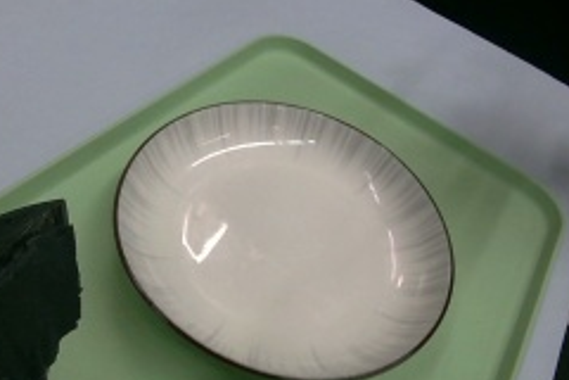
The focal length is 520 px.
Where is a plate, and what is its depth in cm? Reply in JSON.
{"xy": [283, 233], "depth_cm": 29.7}
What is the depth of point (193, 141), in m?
0.305
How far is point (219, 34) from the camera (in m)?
0.423
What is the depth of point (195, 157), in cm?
30.5
